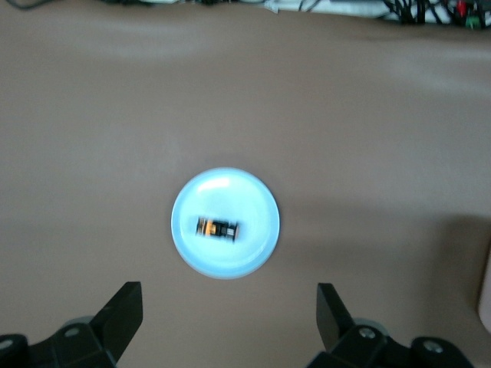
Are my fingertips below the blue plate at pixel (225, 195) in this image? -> yes
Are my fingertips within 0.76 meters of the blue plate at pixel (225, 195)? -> yes
